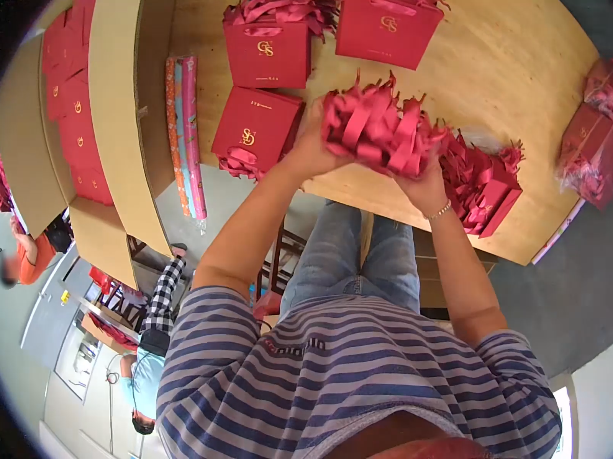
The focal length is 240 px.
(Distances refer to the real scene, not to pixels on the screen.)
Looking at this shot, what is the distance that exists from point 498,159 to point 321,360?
0.56 metres

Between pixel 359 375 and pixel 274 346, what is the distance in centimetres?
10.1

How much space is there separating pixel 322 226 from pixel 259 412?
557mm

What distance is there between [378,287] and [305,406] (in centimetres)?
42.6

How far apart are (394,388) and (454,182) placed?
42.8cm

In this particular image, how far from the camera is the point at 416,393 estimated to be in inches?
5.25

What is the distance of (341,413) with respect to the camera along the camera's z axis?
0.432 feet

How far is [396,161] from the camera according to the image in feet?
0.94

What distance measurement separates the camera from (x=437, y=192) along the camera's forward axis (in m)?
0.32

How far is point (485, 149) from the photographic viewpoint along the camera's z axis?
37.5 centimetres

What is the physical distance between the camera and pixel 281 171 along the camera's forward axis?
338 millimetres

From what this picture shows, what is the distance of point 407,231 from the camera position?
676 millimetres

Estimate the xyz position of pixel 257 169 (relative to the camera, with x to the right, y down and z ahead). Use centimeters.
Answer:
(-9.7, -11.8, 44.7)

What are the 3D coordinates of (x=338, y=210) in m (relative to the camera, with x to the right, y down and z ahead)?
(0.095, -0.057, 0.698)

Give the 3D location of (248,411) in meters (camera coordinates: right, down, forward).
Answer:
(-0.048, 0.134, 0.133)

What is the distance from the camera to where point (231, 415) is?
0.12 meters

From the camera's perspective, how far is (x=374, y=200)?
0.57 meters

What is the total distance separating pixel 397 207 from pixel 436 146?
0.28 metres
